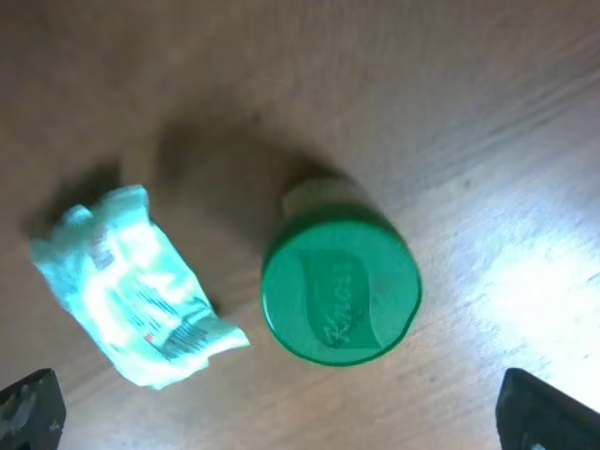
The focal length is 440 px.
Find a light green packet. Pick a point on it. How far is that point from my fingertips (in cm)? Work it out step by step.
Where the fingertips would meet: at (282, 392), depth ≈ 9.5 cm
Light green packet: at (121, 280), depth ≈ 23.0 cm
Forward = object depth - fingertip depth = 23.0 - 9.5 = 13.5 cm
Right of the fingertips ≈ -8.5 cm
Down from the fingertips ≈ -1.0 cm
Distance = sqrt(forward^2 + right^2 + down^2) = sqrt(13.5^2 + (-8.5)^2 + (-1.0)^2) = 16.0 cm
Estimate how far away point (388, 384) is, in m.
0.29
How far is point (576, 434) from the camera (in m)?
0.07
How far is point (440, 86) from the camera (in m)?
0.23
